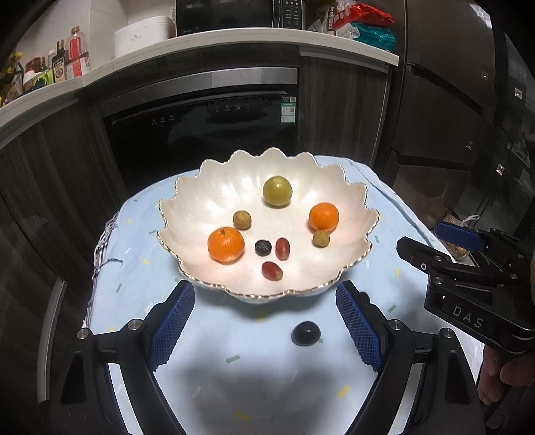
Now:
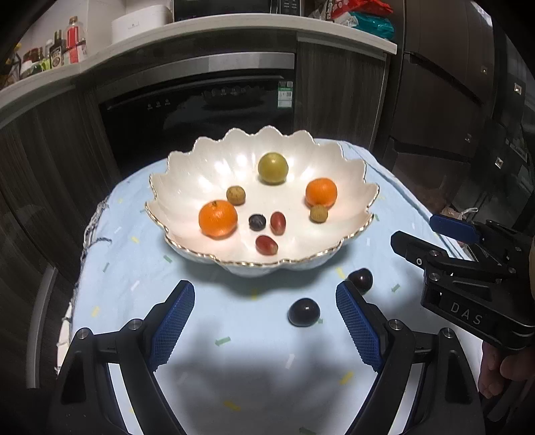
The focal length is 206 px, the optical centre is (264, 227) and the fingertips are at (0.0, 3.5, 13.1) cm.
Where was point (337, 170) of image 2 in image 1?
[339, 194]
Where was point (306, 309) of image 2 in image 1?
[308, 331]
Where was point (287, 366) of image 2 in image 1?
[291, 381]
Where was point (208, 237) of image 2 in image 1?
[217, 262]
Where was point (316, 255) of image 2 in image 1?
[318, 287]
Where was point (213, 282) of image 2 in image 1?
[222, 305]
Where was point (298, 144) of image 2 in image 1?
[301, 166]
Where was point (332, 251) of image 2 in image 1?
[332, 282]
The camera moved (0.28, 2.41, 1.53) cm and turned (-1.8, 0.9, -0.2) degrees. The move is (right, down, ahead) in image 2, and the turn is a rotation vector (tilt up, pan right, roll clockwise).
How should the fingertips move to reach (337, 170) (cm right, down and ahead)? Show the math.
Same point in image 1: (339, 194)
Lens distortion: too large to triangulate
Estimated depth ~ 28.9 cm
Right of the camera ~ 11.0 cm
Down from the camera ~ -8.6 cm
From the fingertips = (right, down, depth) - fingertips = (11.0, -8.6, 28.9) - (0.0, 3.5, 13.1) = (11.0, -12.1, 15.8) cm
Is that point where the fingertips would close? no
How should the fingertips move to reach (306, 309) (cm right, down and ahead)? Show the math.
Same point in image 1: (308, 331)
Lens distortion: too large to triangulate
Estimated depth ~ 16.3 cm
Right of the camera ~ 3.5 cm
Down from the camera ~ 7.0 cm
From the fingertips = (right, down, depth) - fingertips = (3.5, 7.0, 16.3) - (0.0, 3.5, 13.1) = (3.5, 3.5, 3.2) cm
Is that point where the fingertips would close? no
